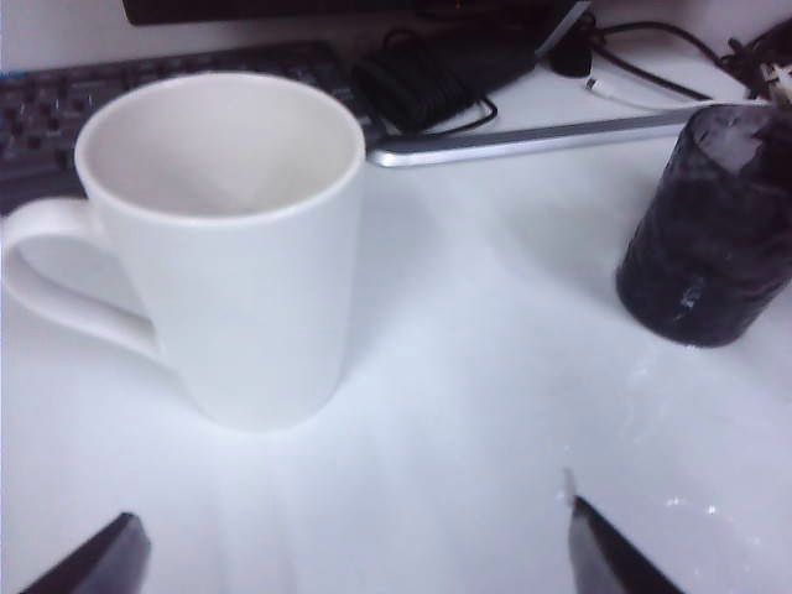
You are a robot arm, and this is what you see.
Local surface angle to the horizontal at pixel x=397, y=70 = 14°
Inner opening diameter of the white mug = 78mm
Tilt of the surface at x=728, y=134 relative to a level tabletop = 61°
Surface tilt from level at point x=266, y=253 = 89°
